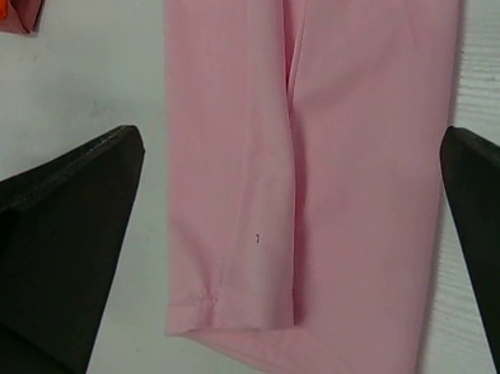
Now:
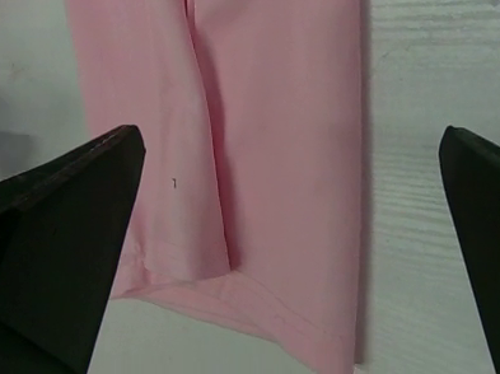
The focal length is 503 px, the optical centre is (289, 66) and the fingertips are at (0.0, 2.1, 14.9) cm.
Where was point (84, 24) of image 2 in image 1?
[180, 84]
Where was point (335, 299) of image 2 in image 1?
[392, 364]
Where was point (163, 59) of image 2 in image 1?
[258, 128]
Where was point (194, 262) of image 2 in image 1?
[269, 313]
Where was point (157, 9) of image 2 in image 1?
[259, 86]
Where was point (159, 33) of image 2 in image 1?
[258, 106]
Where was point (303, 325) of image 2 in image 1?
out of view
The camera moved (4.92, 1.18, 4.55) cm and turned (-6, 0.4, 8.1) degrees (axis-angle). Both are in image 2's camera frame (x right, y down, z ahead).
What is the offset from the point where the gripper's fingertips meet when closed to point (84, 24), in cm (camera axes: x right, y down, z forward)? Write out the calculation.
Same point in image 1: (180, 84)
Lens distortion: small
With the camera's turn undone = (180, 84) rotated by (6, -0.4, -8.1) degrees = (176, 47)
Disparity in x = 176 - 84 = 92 px
Pixels from centre = 176 - 289 = -113 px
Depth = (focal length × move right - pixels from centre × move ahead) / disparity = (503 × 4.92 - (-113) × 4.55) / 92 = (2474.76 - (-514.15)) / 92 = 2988.91 / 92 = 32.5 cm
Right of the camera = (x - centre x) × depth / focal length = (84 - 289) × 32.5 / 503 = -13.2 cm
Down from the camera = (y - centre y) × depth / focal length = (24 - 66) × 32.5 / 503 = -2.7 cm
From the fingertips = (right, down, depth) - fingertips = (-13.2, -2.7, 32.5) - (0.0, 2.1, 14.9) = (-13.2, -4.8, 17.6) cm
Between the fingers? no
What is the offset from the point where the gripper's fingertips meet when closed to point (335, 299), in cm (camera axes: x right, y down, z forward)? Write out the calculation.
Same point in image 1: (392, 364)
Lens distortion: small
With the camera's turn undone = (392, 364) rotated by (6, -0.4, -8.1) degrees = (418, 281)
Disparity in x = 418 - 335 = 83 px
Pixels from centre = 418 - 289 = 129 px
Depth = (focal length × move right - pixels from centre × move ahead) / disparity = (503 × 4.92 - 129 × 4.55) / 83 = (2474.76 - 586.95) / 83 = 1887.81 / 83 = 22.7 cm
Right of the camera = (x - centre x) × depth / focal length = (335 - 289) × 22.7 / 503 = 2.1 cm
Down from the camera = (y - centre y) × depth / focal length = (299 - 66) × 22.7 / 503 = 10.5 cm
From the fingertips = (right, down, depth) - fingertips = (2.1, 10.5, 22.7) - (0.0, 2.1, 14.9) = (2.1, 8.4, 7.8) cm
Between the fingers? no
